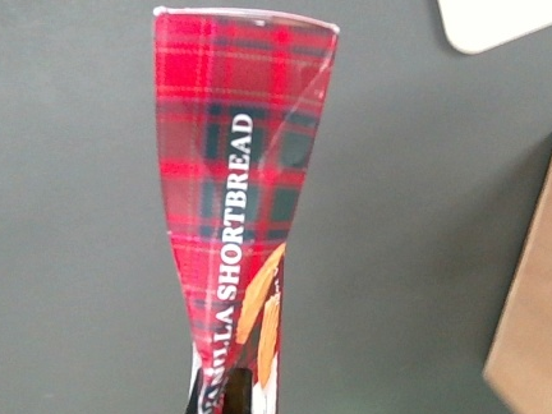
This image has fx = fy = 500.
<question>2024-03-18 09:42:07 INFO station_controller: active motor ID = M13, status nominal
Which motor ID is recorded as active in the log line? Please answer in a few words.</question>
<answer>Motor ID M13</answer>
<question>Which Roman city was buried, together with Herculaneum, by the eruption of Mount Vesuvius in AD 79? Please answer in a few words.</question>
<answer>The city of Pompeii</answer>
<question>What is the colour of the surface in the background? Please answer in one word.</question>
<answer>Grey</answer>
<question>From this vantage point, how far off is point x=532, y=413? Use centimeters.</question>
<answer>Depth: 60.1 cm.</answer>
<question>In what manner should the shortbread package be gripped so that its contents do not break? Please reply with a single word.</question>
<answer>Gently</answer>
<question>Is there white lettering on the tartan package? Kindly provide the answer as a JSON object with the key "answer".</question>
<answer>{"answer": "yes"}</answer>
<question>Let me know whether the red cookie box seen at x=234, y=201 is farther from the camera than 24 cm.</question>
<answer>no</answer>
